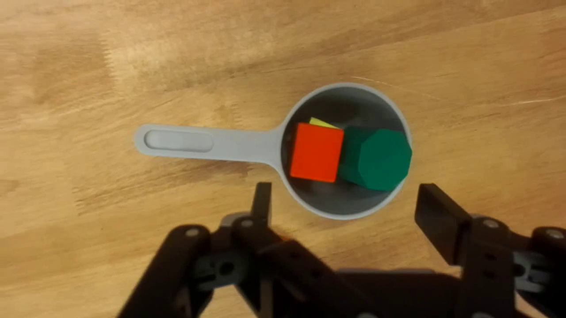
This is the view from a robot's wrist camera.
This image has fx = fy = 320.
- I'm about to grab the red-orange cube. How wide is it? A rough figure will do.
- 1 inch.
